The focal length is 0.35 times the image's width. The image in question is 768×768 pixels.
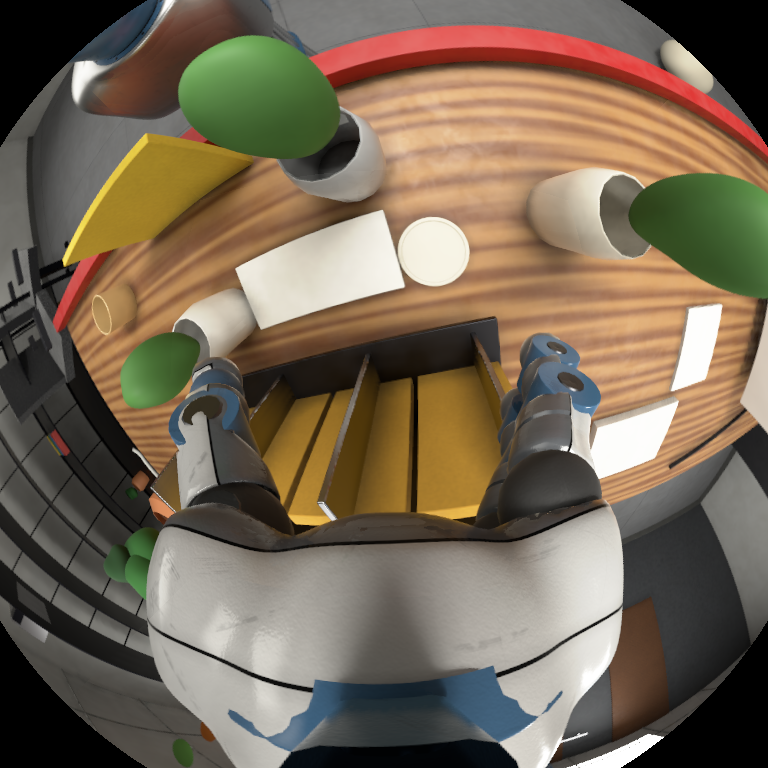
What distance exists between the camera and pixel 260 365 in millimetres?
499

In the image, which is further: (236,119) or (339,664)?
(236,119)

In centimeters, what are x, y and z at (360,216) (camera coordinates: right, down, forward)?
(-3.3, -23.4, 33.0)

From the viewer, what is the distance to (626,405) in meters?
0.458

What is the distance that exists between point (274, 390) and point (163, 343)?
7.89 inches

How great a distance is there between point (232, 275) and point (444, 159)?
15.40 inches

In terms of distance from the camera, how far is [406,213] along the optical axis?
334 millimetres

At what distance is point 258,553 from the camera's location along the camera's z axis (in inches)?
1.38

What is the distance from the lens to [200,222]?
0.347 m

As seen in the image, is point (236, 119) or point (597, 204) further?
point (597, 204)

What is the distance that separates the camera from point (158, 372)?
223 millimetres

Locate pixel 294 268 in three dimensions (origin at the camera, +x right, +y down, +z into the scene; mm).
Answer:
(-138, -178, 378)

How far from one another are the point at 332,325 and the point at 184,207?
36.5cm

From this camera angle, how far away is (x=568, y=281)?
351 mm

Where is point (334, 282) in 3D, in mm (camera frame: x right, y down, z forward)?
(-75, -153, 386)

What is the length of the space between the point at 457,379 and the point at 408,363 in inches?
3.12

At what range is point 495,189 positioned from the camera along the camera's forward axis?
0.973ft

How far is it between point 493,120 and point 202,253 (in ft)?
1.731

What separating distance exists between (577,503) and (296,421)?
0.413 metres

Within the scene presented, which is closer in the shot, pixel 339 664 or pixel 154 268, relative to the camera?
pixel 339 664

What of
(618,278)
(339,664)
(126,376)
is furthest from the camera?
(618,278)

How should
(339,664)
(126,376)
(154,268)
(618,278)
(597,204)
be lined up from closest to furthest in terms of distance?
(339,664), (597,204), (126,376), (618,278), (154,268)

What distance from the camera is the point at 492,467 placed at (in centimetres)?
24.1
